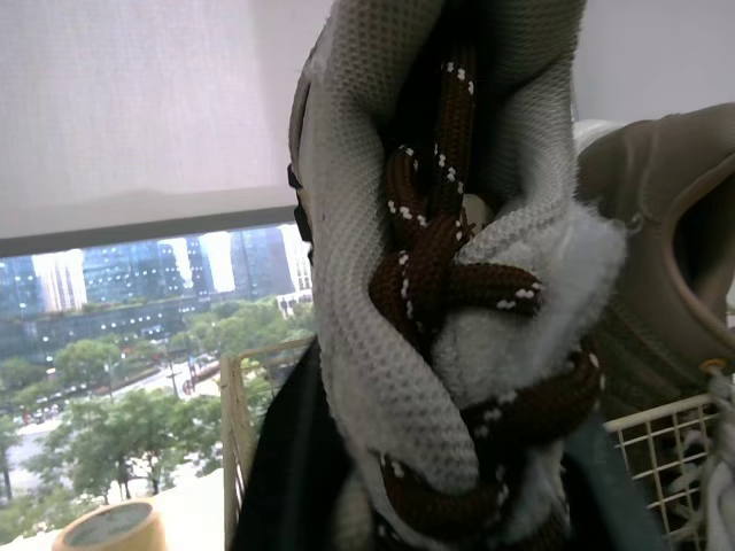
> Locate a grey shoe with one point.
(379, 287)
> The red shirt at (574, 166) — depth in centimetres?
I can't spot any red shirt.
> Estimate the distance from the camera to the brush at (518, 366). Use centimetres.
I'd need a view that shows the brush, and this one doesn't.
> Give me the range from the camera to point (130, 161). Use centimetres.
77.9 centimeters
